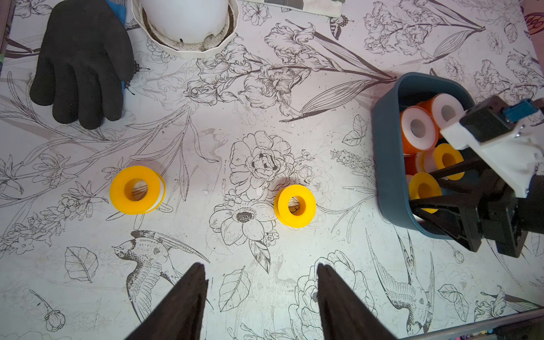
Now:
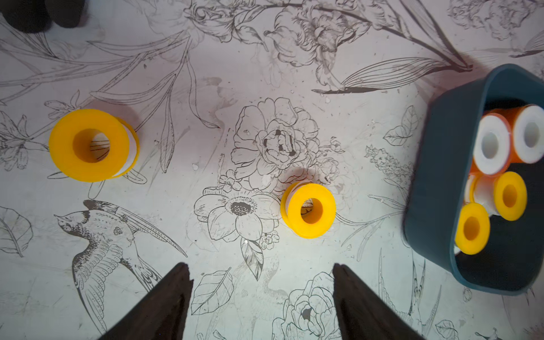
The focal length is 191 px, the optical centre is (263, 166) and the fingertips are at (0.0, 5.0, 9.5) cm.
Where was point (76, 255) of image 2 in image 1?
[128, 275]
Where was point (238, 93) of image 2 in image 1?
[227, 135]
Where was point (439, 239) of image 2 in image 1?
[400, 206]
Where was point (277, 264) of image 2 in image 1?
[281, 256]
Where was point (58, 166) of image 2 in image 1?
[116, 207]
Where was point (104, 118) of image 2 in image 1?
[143, 169]
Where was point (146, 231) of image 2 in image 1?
[177, 247]
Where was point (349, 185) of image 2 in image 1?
[325, 183]
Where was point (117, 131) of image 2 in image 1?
[152, 176]
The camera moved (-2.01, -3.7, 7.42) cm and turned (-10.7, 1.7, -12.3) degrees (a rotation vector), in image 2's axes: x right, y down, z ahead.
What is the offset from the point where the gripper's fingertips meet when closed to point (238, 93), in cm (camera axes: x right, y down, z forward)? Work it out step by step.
In image 1: (227, 135)
Lens distortion: small
Corrected for the turn = (227, 135) rotated by (10.7, -1.7, 12.3) degrees = (231, 89)
Parallax in x = 231 − 238 = -7 px, too small to triangulate
Depth by eye ≈ 21.4 cm
Right of the camera ≈ -2.8 cm
Down from the camera ≈ -7.6 cm
Offset = (right, down, depth) − fingertips = (-2.8, -7.6, 21.4) − (0.0, 5.0, 9.5) = (-2.8, -12.6, 11.9) cm
Between the fingers? no
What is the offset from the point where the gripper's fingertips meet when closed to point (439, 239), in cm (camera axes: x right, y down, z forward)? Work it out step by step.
In image 1: (400, 206)
Lens distortion: small
Corrected for the turn = (400, 206) rotated by (10.7, -1.7, 12.3) degrees = (380, 196)
Parallax in x = 380 − 439 = -59 px
Pixels from centre = 380 − 263 = 117 px
Depth = (focal length × move right − pixels from centre × move ahead) / parallax = (191 × (-2.01) − 117 × 7.42) / (-59) = (-383.91 − 868.14) / (-59) = -1252.05 / (-59) = 21.2 cm
Right of the camera ≈ 19.6 cm
Down from the camera ≈ 7.6 cm
Offset = (right, down, depth) − fingertips = (19.6, 7.6, 21.2) − (0.0, 5.0, 9.5) = (19.6, 2.6, 11.7) cm
Between the fingers? no
